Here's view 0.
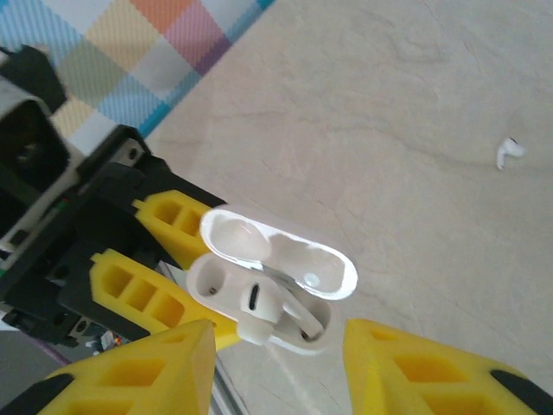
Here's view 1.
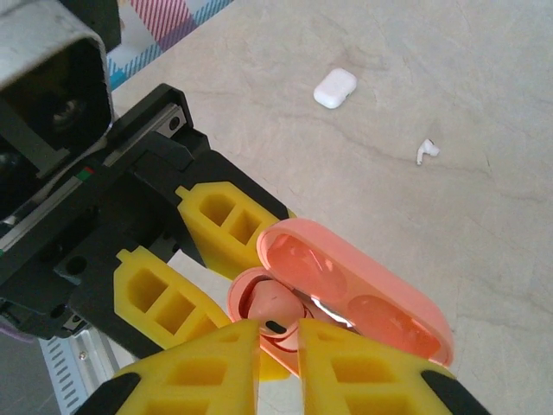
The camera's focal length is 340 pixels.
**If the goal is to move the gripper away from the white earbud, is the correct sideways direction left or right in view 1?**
Left.

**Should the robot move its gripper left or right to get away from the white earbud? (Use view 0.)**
Left.

